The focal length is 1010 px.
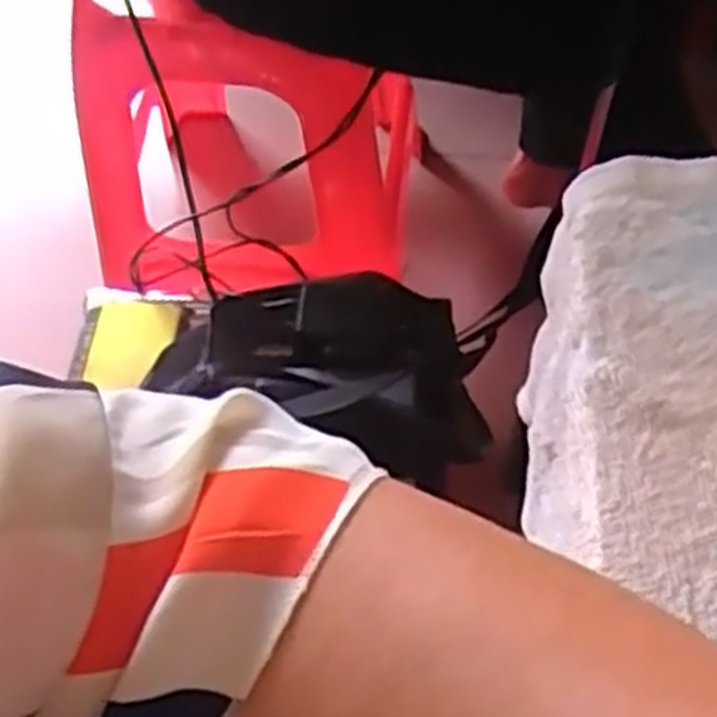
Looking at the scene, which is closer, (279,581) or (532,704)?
(532,704)

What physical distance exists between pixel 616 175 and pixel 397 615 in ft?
0.642

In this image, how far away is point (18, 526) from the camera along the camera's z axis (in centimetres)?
24.1

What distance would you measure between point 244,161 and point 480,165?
0.351 meters

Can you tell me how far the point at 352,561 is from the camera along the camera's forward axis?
250 mm

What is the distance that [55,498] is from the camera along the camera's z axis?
250 mm

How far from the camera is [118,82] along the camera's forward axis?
982mm

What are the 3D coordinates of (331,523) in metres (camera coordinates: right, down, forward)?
(-0.006, 0.040, 0.257)

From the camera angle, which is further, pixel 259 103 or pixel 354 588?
pixel 259 103

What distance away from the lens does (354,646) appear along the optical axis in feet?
0.791

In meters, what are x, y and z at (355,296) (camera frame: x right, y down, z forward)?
(-0.002, -0.051, 0.810)

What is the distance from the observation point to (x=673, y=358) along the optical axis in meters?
0.324

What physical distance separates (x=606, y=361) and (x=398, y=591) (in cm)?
11.9

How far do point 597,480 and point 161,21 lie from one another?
2.281 feet

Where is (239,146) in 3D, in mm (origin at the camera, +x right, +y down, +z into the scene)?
(-172, -309, 1448)

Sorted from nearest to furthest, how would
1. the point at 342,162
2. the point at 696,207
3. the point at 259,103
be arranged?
the point at 696,207
the point at 342,162
the point at 259,103

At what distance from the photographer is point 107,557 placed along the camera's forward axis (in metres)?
0.256

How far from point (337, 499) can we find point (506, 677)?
6.2cm

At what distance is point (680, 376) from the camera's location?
0.320 metres

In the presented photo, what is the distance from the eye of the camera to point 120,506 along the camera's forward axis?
0.850 feet

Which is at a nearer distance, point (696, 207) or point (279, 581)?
point (279, 581)

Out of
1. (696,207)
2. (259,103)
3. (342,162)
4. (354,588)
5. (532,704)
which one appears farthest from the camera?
(259,103)

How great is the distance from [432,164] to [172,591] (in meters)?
1.193
